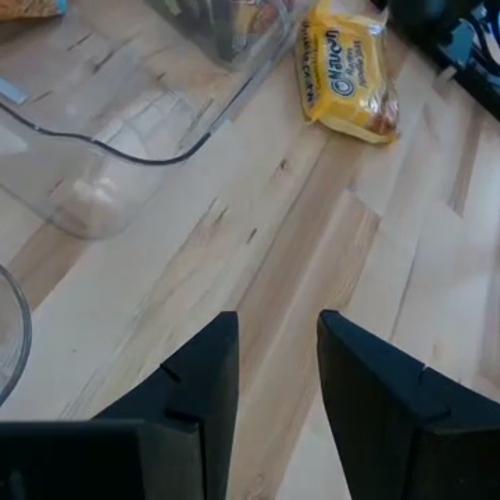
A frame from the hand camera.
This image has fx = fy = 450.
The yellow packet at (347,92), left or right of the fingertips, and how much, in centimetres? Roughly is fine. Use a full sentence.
The arm's lateral step to align the jaws with the yellow packet at (347,92) is 9 centimetres to the right.
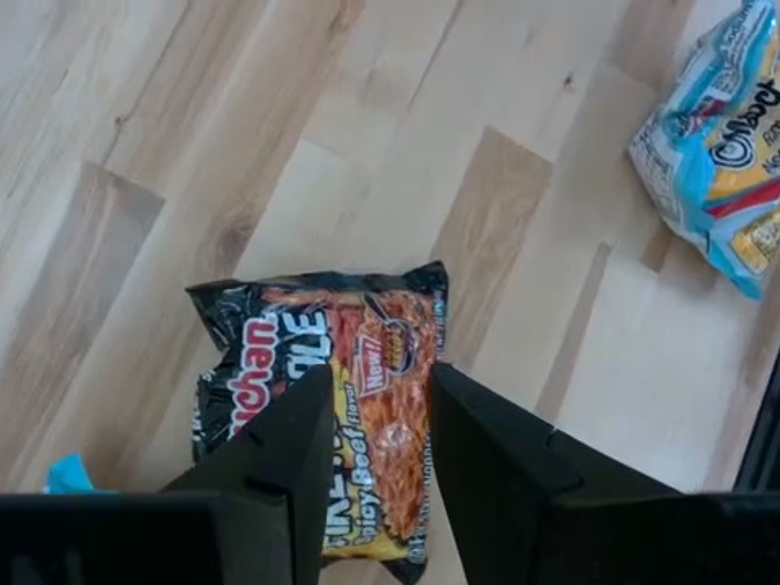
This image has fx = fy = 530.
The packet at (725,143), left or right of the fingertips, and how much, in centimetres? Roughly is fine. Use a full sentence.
The arm's lateral step to align the jaws with the packet at (725,143) is 19 centimetres to the right.
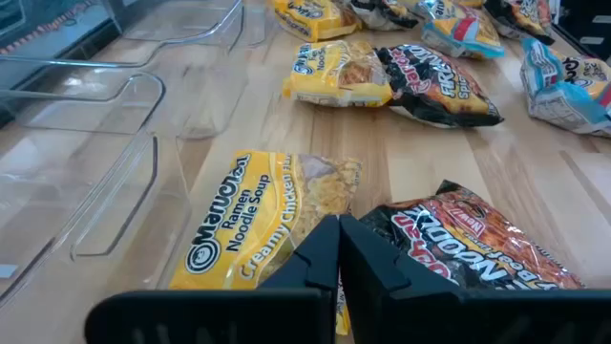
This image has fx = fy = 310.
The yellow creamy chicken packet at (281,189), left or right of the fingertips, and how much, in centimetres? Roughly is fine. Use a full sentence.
The arm's lateral step to align the jaws with the yellow creamy chicken packet at (281,189) is 3 centimetres to the left.
